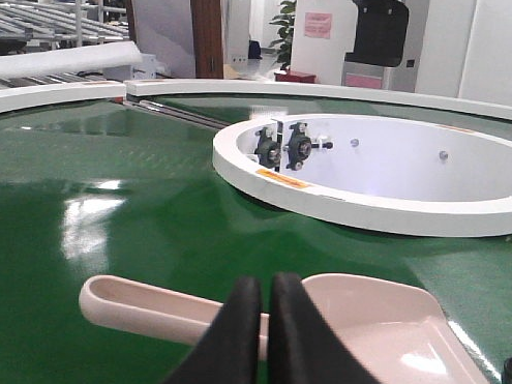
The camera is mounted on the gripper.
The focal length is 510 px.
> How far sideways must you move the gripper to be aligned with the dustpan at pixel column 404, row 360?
Right: 11.1 cm.
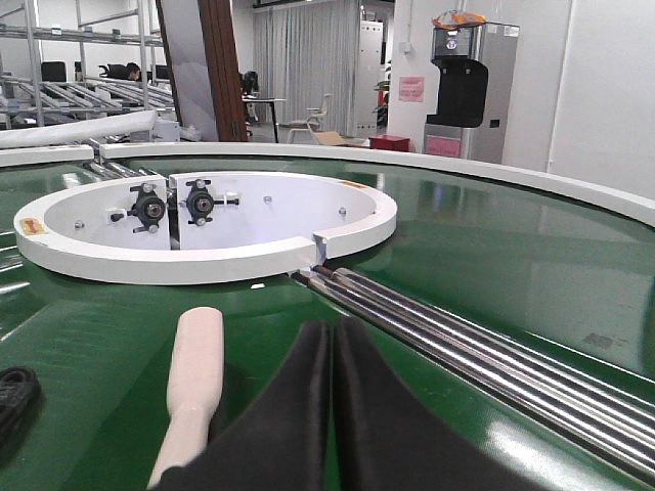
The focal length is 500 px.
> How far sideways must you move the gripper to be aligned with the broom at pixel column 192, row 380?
Left: 9.1 cm.
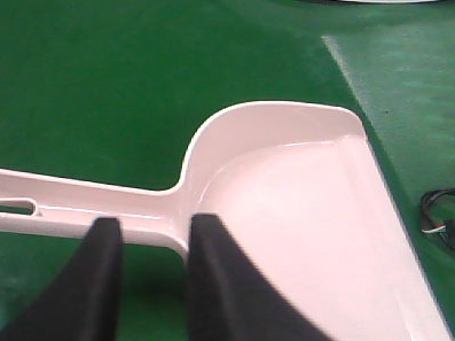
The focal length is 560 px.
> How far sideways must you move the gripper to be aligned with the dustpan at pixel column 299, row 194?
Right: 10.5 cm.
